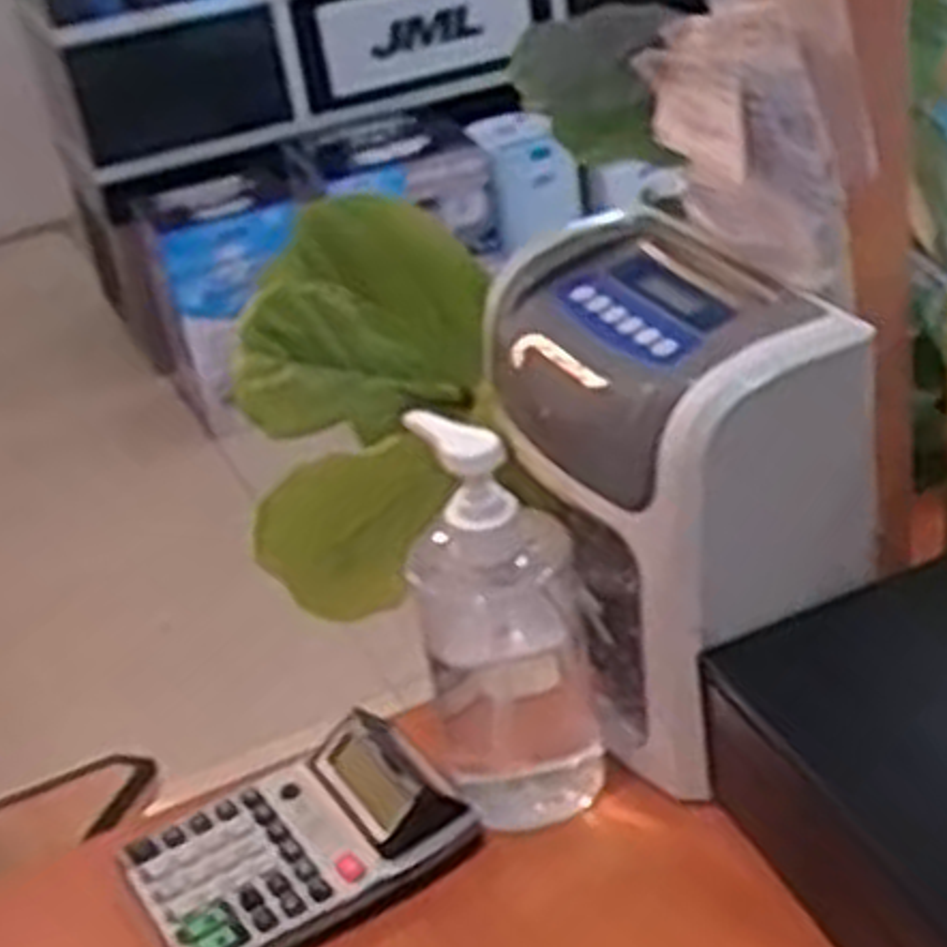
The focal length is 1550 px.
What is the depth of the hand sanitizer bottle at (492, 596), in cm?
69.2
